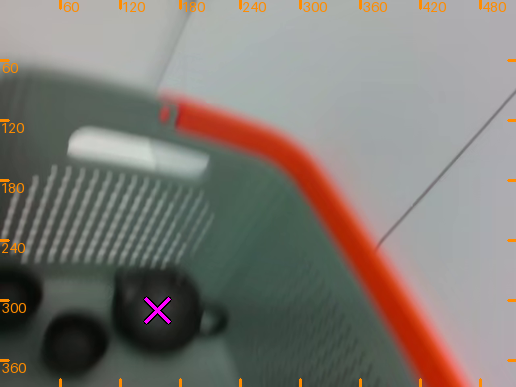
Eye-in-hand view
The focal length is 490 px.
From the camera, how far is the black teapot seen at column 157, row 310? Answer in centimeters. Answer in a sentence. It's roughly 41.2cm from the lens.
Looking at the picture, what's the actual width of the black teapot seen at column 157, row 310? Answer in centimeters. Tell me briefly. roughly 7.0cm
